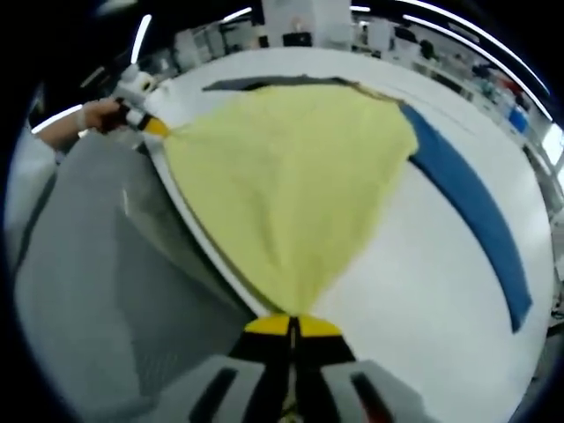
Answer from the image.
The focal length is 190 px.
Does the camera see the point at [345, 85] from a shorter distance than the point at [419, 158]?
no
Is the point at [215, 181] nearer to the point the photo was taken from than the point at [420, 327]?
no
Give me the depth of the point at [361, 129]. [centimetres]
Maybe 22.2 centimetres.
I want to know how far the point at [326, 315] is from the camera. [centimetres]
It's roughly 12.2 centimetres from the lens.
